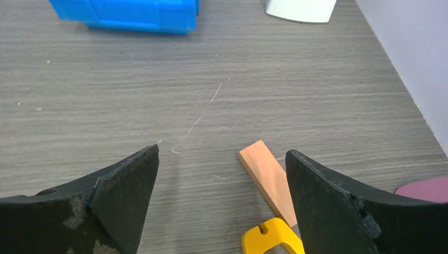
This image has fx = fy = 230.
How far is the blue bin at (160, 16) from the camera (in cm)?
25.5
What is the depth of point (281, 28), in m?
0.317
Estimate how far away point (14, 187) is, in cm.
18.7
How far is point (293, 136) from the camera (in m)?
0.234
